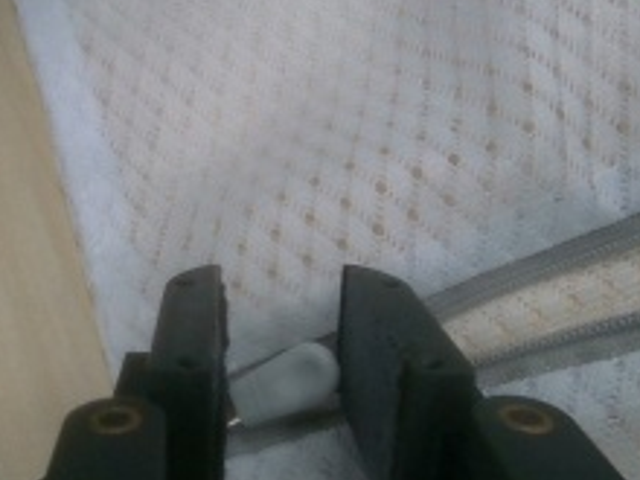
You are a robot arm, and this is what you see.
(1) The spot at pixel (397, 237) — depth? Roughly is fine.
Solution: 5 inches
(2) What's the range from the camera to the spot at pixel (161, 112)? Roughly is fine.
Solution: 6 inches
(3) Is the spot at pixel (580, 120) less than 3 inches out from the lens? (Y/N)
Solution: N
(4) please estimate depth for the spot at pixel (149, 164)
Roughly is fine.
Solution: 5 inches
